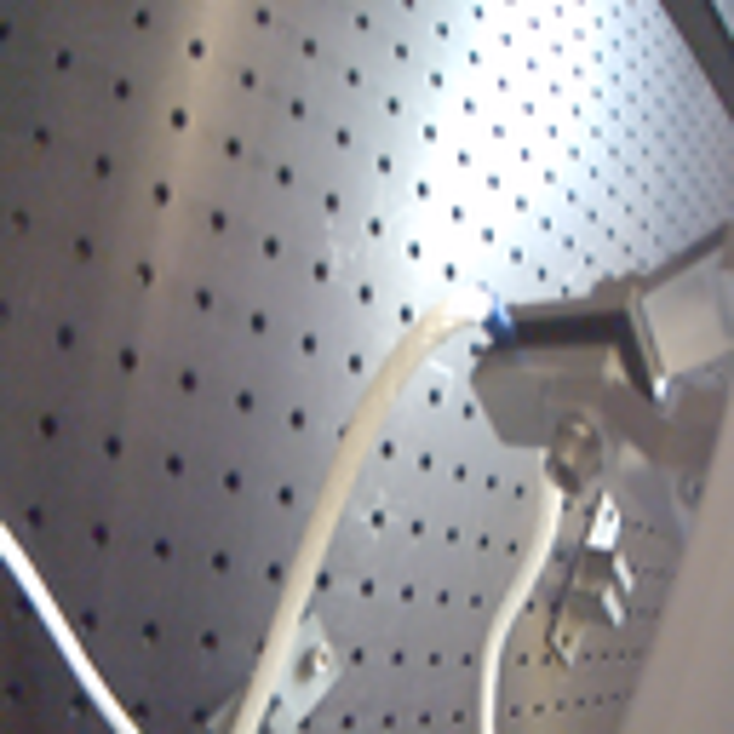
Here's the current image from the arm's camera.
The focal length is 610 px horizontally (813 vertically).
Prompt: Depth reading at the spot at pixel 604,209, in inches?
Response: 15.6 inches

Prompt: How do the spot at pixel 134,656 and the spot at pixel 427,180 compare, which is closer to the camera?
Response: the spot at pixel 134,656

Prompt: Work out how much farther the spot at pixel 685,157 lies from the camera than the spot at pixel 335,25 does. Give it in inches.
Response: 9.0 inches

